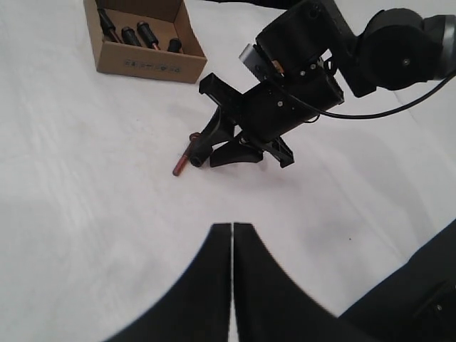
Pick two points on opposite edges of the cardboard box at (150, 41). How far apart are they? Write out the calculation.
Physical span ≈ 15.2 cm
Edges: (91, 41), (197, 41)
Span in the image = 197 - 91 = 106 px
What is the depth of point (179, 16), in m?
0.588
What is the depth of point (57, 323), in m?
0.301
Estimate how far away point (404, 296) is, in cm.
49.1
